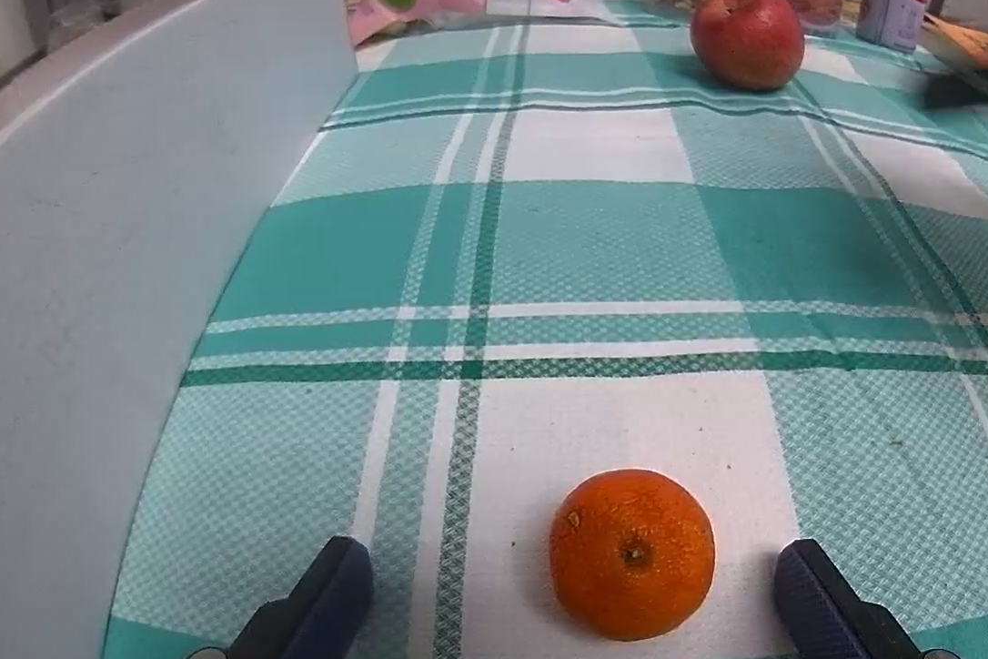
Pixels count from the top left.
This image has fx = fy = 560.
In image coordinates where y increases downward, which object has the smaller y value: the orange at 632,550 or the apple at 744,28?
The apple.

If the image were displayed upside down on a monitor, which of the orange at 632,550 or the apple would a viewer see further up the screen?
The orange.

